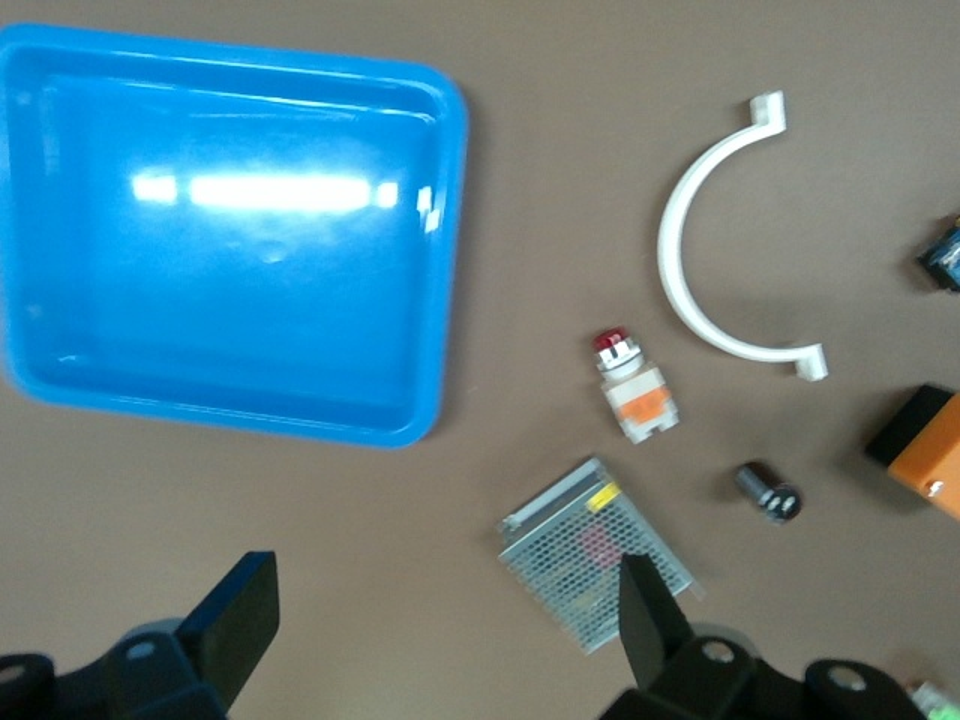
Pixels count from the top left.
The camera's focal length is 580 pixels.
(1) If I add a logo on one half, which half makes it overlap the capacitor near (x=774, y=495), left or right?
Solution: right
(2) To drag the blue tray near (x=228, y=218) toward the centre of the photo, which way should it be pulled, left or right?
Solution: right
